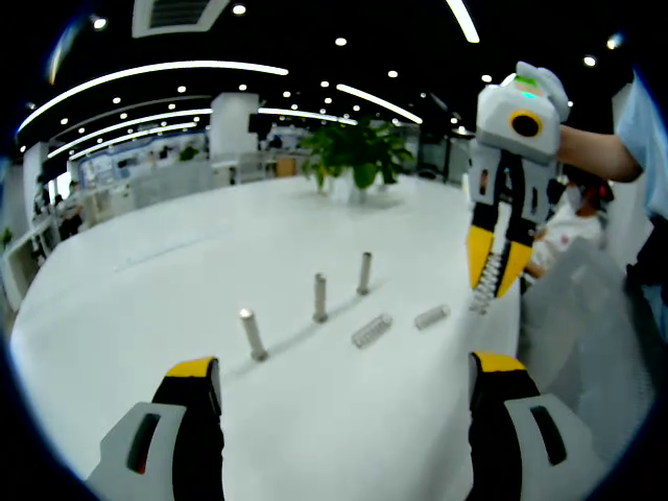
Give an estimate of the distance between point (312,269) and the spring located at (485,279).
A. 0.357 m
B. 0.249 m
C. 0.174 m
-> B. 0.249 m
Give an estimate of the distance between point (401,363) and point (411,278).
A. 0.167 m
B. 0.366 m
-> A. 0.167 m
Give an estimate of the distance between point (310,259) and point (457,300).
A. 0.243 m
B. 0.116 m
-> A. 0.243 m
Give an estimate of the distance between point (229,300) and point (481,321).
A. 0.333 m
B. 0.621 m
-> A. 0.333 m
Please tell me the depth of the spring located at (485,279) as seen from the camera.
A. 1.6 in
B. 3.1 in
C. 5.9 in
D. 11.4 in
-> C. 5.9 in
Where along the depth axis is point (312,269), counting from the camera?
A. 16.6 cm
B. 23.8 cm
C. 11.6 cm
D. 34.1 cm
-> D. 34.1 cm
